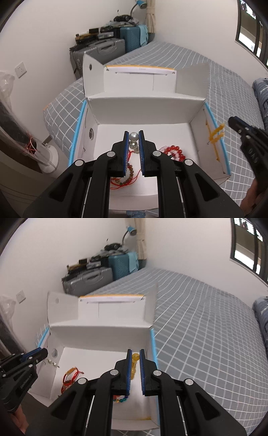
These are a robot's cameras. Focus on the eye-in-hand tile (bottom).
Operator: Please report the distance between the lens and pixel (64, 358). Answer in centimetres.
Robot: 30.2 centimetres
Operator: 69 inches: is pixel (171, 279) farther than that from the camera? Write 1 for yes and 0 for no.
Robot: 0
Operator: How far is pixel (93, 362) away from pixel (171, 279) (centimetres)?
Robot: 95.7 centimetres
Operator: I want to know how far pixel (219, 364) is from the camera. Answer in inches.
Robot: 11.6 inches
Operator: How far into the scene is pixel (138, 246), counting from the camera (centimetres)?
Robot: 90.7 centimetres
